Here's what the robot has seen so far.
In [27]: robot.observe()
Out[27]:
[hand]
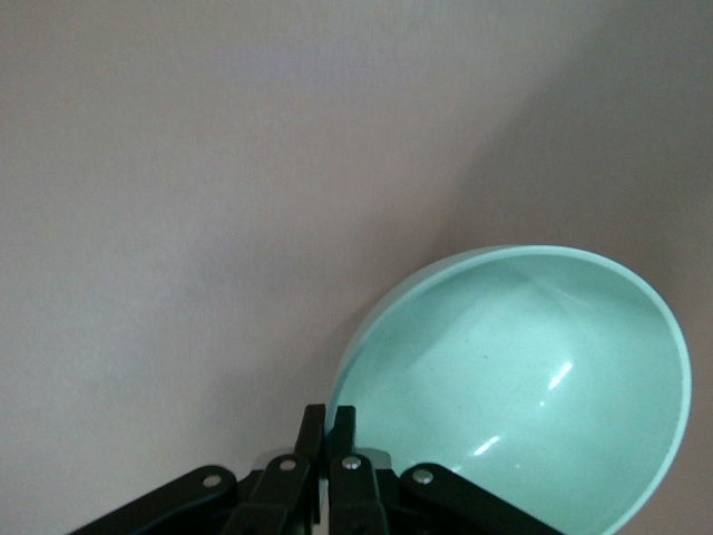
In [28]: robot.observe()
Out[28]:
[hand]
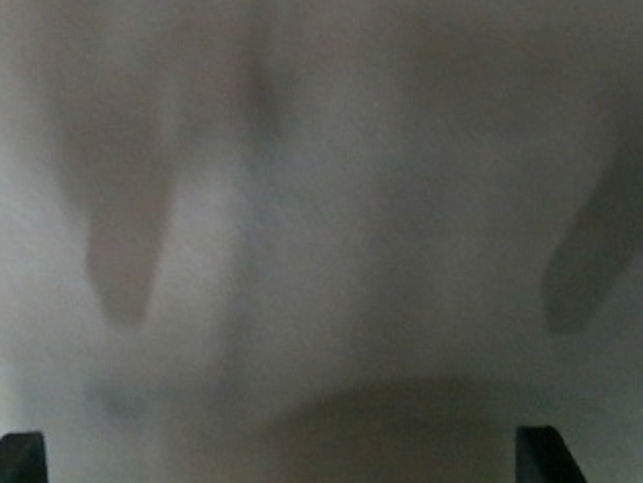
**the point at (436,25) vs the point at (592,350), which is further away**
the point at (592,350)

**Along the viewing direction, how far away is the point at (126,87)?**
0.15 m

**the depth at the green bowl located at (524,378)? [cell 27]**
0.18 m

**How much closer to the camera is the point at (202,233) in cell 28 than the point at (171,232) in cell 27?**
0.05 m

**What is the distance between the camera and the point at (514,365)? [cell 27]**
0.18 m

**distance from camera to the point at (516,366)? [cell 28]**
0.18 m

